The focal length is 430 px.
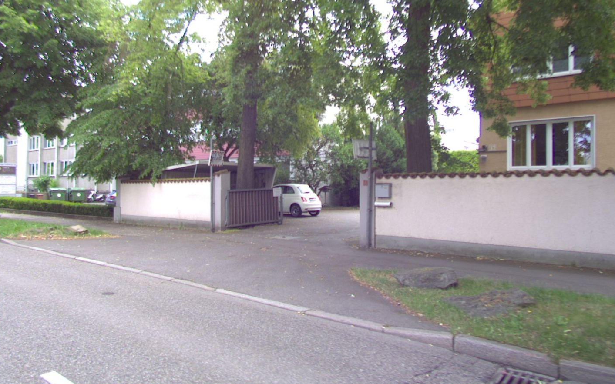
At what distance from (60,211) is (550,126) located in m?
23.2

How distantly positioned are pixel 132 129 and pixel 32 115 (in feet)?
15.7

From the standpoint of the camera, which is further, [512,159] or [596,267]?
[512,159]

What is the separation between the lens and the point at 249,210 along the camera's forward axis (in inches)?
586

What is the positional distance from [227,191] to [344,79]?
6653 mm

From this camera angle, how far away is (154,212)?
1644 centimetres

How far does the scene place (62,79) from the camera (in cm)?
1884

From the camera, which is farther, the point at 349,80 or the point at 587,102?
the point at 587,102

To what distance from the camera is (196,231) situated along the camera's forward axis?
14.3m

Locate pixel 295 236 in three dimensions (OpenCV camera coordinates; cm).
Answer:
(-36, 127, 1268)

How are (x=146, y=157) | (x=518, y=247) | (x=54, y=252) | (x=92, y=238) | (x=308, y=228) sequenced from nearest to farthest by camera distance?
(x=518, y=247), (x=54, y=252), (x=92, y=238), (x=308, y=228), (x=146, y=157)

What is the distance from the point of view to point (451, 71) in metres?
8.54

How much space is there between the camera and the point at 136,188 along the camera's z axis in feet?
56.6

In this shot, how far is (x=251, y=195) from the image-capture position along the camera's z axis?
49.1ft

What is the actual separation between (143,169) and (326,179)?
12.1 meters

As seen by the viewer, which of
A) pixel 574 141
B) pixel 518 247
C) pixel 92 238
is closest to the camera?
pixel 518 247

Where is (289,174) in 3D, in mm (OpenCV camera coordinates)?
(-1093, -1014, 25584)

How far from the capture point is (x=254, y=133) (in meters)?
15.3

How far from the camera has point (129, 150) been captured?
1621 centimetres

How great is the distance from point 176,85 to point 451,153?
36.4ft

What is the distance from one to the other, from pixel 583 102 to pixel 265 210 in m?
12.0

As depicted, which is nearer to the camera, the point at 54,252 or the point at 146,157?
the point at 54,252

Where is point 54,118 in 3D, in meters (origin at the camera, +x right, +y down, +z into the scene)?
(-11.65, -3.30, 19.33)
